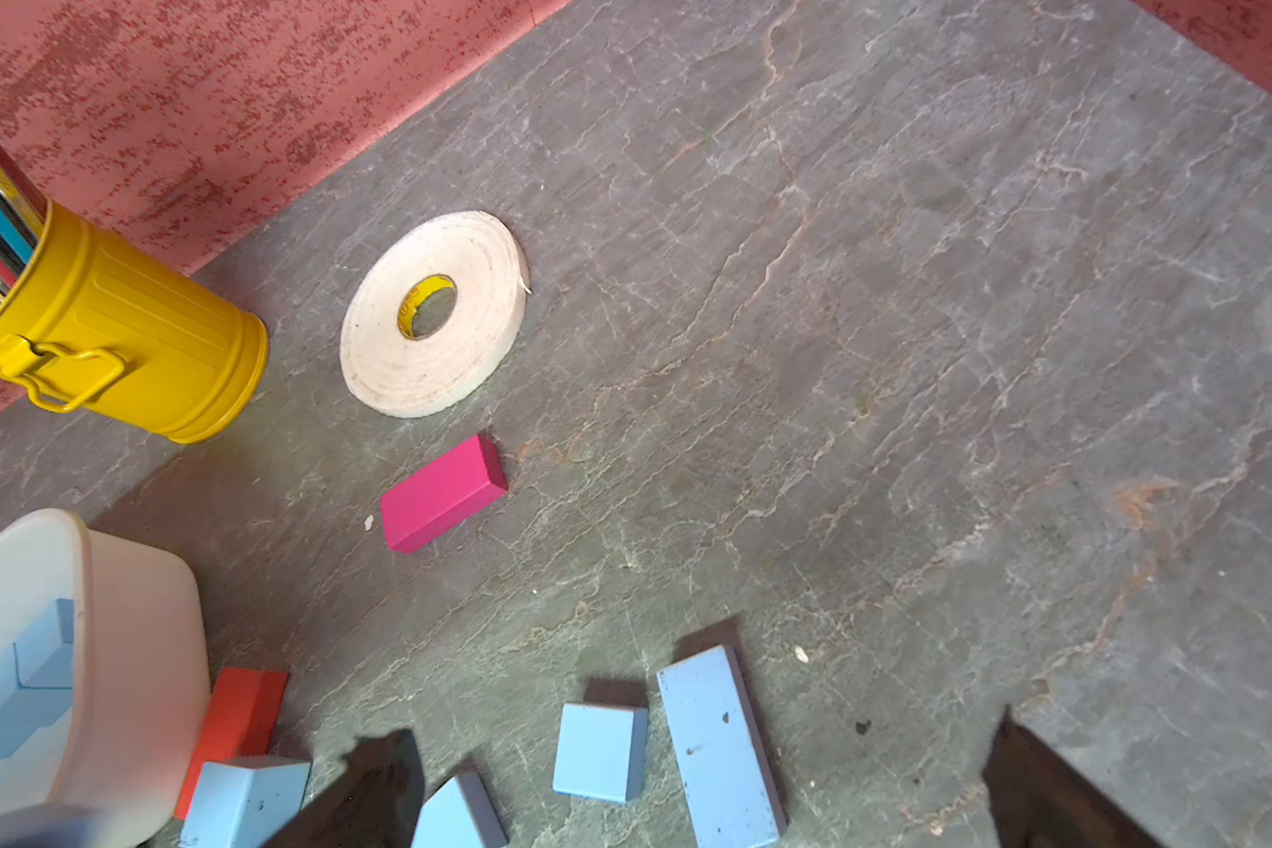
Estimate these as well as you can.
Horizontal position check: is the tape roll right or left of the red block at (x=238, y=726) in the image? right
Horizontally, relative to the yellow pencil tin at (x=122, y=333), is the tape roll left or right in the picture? right
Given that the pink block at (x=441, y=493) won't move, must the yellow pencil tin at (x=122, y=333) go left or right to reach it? right
